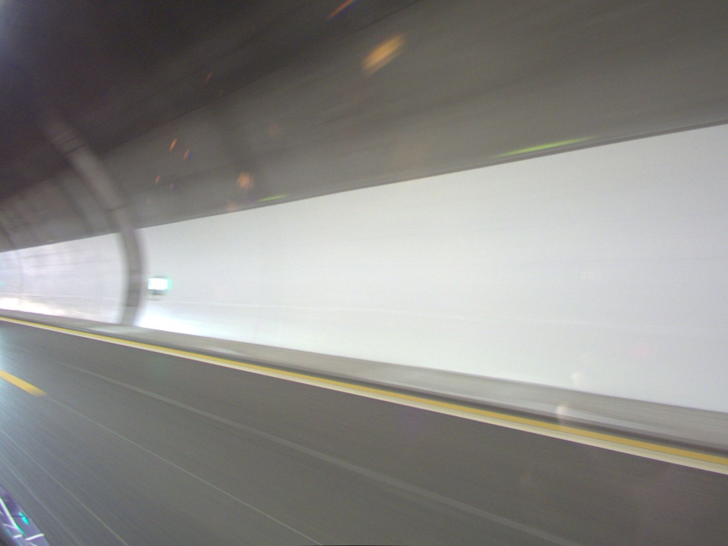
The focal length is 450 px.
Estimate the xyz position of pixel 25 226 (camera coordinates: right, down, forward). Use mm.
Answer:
(-15130, -2018, 20069)

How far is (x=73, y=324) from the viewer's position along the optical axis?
1516 cm

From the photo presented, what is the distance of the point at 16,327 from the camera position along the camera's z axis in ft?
48.5

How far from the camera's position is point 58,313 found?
18.7 meters

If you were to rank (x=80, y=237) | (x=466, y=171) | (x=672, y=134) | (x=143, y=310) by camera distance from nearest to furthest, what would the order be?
1. (x=672, y=134)
2. (x=466, y=171)
3. (x=143, y=310)
4. (x=80, y=237)

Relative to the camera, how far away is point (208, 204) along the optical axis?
11.2 m

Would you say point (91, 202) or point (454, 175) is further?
point (91, 202)

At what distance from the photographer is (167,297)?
1315 cm

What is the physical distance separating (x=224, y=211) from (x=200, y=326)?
3.04 meters

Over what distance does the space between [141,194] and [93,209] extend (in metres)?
3.79

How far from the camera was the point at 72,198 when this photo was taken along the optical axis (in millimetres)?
15650

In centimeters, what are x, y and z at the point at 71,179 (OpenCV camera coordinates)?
(-966, -300, 1482)

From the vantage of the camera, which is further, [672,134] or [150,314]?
[150,314]

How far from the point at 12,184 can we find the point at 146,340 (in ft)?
39.2

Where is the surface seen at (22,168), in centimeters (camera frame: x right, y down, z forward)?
(-1232, -366, 1614)

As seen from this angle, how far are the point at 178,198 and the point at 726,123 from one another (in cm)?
1122

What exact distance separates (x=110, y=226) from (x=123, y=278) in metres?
1.74

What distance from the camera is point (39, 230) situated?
19337mm

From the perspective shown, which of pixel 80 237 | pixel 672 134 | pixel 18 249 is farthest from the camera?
pixel 18 249

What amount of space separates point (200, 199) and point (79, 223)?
8.35m

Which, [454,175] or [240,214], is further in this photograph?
[240,214]

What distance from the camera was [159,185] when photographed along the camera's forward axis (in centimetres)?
1199

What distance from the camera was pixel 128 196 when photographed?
13.3 m
